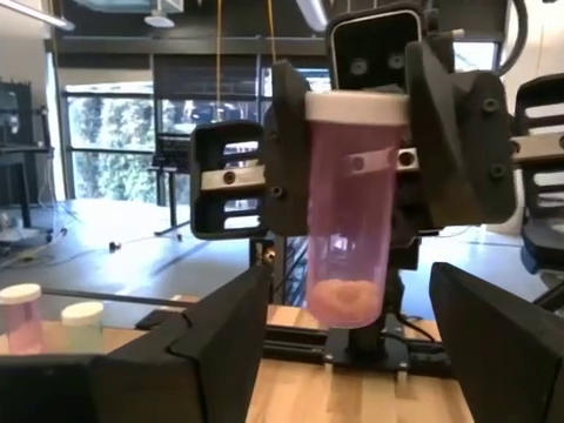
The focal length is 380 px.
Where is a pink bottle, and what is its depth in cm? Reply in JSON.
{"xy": [358, 119], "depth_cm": 9.0}
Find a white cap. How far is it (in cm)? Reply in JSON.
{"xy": [19, 294], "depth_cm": 30.4}
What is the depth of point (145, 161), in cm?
455.1
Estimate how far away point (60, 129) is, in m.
4.487
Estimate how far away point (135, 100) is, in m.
4.434
